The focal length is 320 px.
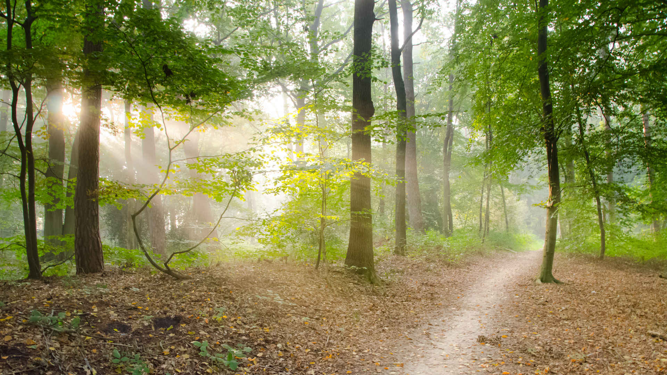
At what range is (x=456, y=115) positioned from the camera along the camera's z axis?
68.4ft

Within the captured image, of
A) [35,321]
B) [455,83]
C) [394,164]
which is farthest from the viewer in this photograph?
[394,164]

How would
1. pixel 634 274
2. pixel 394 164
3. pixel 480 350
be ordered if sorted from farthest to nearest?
pixel 394 164, pixel 634 274, pixel 480 350

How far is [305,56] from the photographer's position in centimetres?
849

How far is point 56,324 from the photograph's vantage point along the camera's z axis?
3457 millimetres

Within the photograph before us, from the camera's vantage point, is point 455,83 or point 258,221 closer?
point 258,221

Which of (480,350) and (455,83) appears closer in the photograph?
(480,350)

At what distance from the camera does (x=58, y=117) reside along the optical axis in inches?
330

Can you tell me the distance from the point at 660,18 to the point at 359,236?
7011 mm

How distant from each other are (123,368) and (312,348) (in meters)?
2.36

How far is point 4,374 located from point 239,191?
485 centimetres

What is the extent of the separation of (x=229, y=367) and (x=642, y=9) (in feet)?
28.5

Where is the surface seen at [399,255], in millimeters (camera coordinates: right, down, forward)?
(2636, 2719, 12625)

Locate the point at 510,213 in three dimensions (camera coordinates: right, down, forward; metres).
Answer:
(15.69, 2.27, 28.00)

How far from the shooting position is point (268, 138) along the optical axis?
6.82 m

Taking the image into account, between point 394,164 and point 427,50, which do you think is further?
point 427,50

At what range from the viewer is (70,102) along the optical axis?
30.7 ft

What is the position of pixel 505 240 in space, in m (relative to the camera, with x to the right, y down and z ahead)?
(12.26, 3.77, 22.42)

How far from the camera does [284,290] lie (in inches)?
255

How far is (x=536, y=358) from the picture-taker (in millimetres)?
4289

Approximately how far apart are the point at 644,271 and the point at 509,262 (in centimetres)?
545

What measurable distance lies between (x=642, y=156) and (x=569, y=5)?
14.0 ft

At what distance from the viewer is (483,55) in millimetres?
10125
